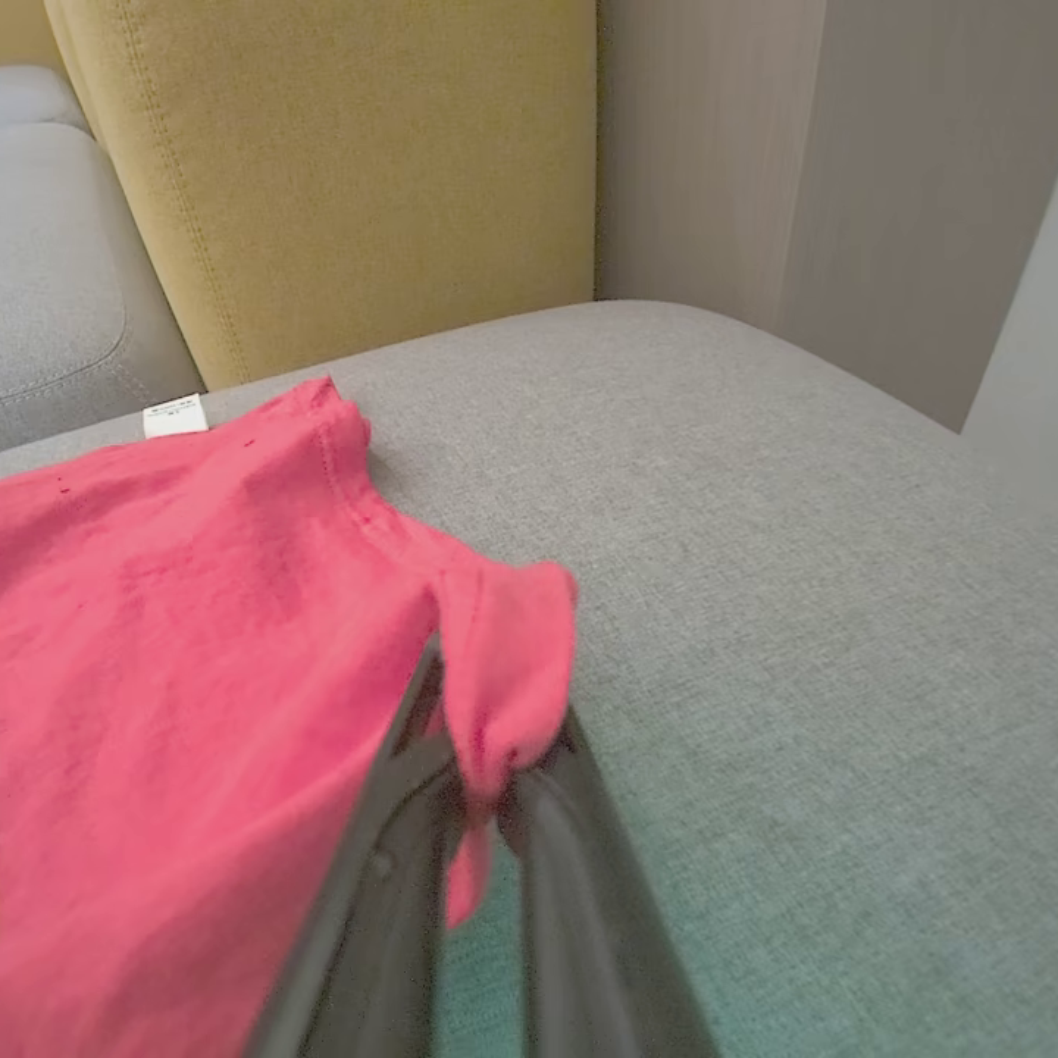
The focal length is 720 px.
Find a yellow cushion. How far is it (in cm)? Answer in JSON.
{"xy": [347, 137], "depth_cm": 42.3}
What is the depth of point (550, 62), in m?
0.446
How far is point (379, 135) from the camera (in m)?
0.430
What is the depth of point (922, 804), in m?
0.173
